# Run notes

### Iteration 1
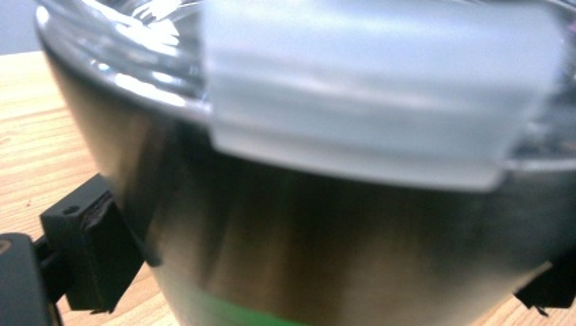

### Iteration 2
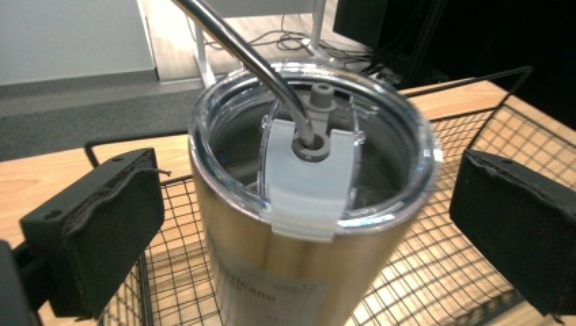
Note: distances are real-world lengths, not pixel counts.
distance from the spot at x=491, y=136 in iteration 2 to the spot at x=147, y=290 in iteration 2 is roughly 45cm
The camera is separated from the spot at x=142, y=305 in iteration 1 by 17cm.
